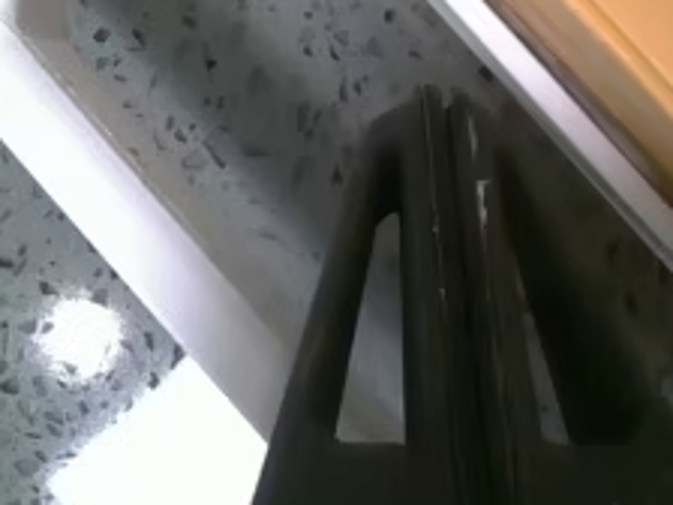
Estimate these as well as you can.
What's the camera's distance to the surface at column 163, row 413? Report lengths in inches.
Answer:
It's about 6.7 in away.
What's the camera's distance to the surface at column 449, row 425? Report lengths in inches.
Answer:
It's about 3.1 in away.
What's the camera's distance to the surface at column 220, row 154? Report lengths in inches.
Answer:
It's about 6.5 in away.
What's the camera's distance to the surface at column 572, row 356? Report lengths in inches.
Answer:
It's about 3.6 in away.
What's the camera's distance to the surface at column 614, row 479? Report lengths in inches.
Answer:
It's about 2.9 in away.
